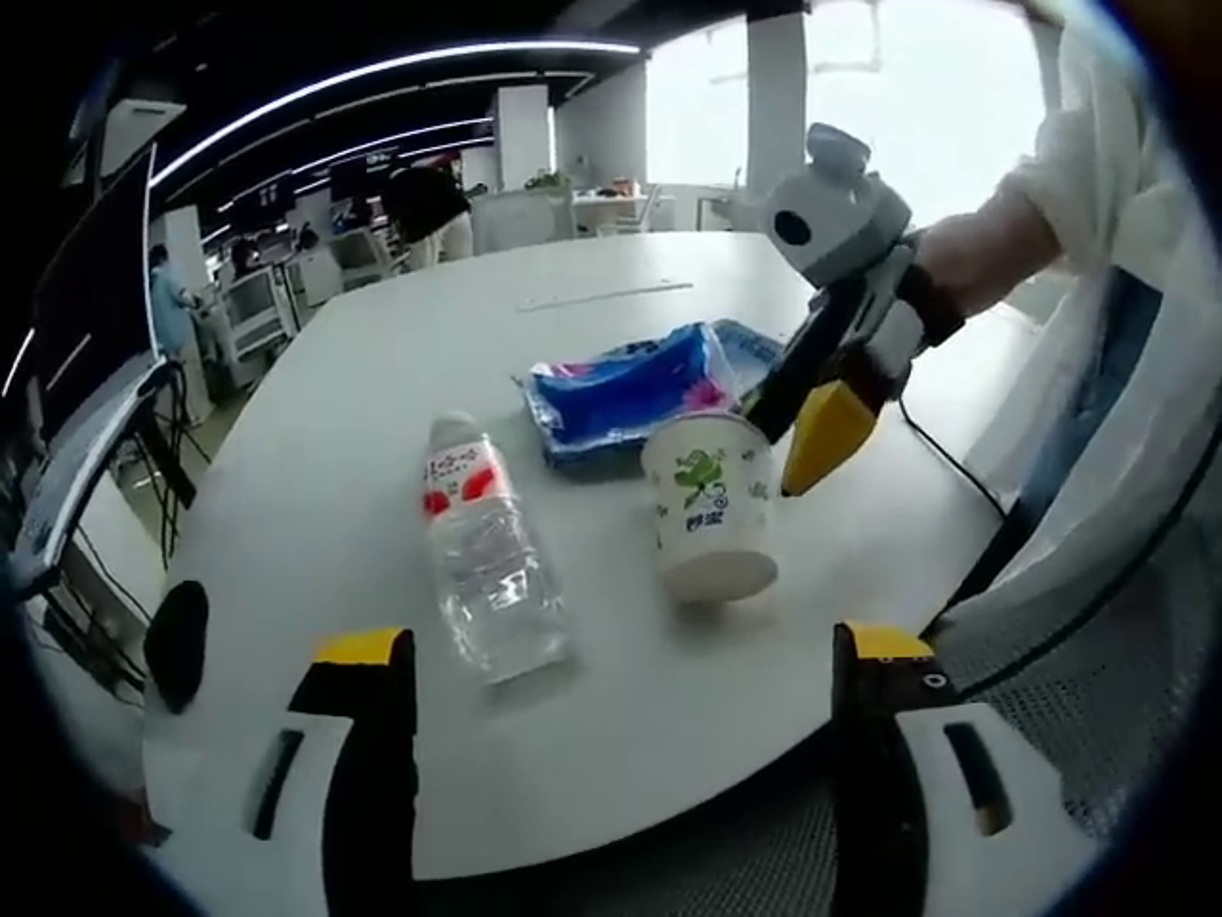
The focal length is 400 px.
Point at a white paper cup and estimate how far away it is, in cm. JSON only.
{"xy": [707, 459], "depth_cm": 18.9}
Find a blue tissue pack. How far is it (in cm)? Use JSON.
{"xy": [600, 405], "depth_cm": 27.7}
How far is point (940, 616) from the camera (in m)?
0.169
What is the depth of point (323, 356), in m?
0.488
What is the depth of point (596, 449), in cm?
26.2
